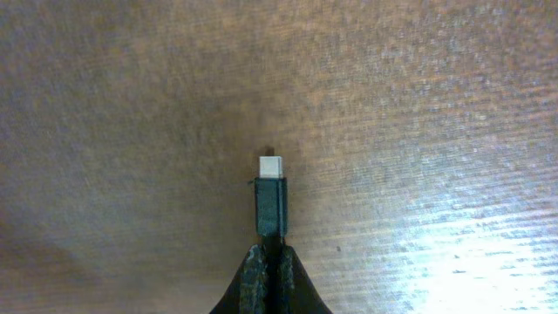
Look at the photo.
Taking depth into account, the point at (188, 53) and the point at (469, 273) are 12.5 centimeters apart.
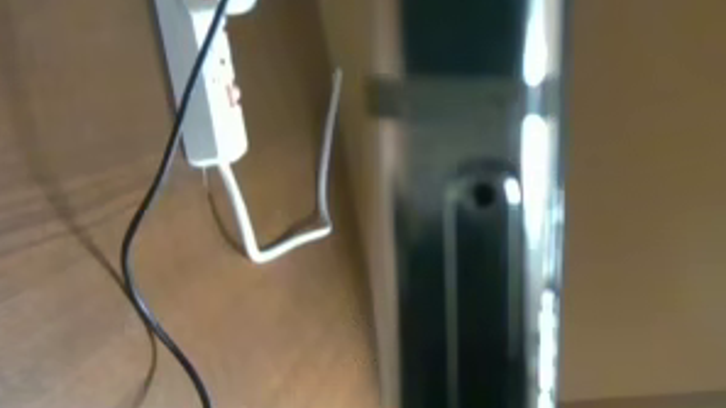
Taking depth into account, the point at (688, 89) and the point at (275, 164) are 45.9 centimeters apart.
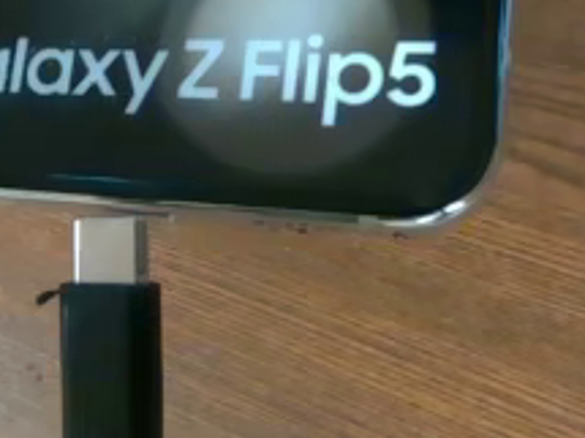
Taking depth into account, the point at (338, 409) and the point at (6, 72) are 22.7 centimeters apart.
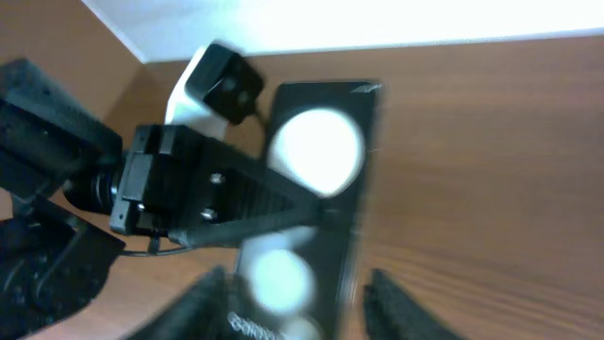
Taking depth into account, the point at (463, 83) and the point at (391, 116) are 12.1 centimeters apart.
